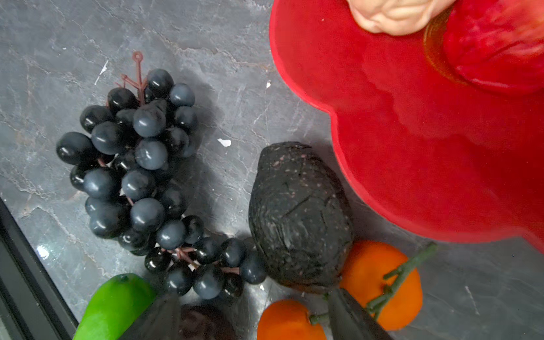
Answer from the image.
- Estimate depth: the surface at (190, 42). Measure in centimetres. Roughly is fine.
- 19 cm
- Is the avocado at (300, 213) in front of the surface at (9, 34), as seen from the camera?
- Yes
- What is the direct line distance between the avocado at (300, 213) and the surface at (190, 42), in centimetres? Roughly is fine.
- 17 cm
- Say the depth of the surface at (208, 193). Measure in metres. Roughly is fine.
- 0.17 m
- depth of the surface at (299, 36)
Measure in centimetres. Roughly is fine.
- 13 cm
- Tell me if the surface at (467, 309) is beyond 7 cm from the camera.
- Yes
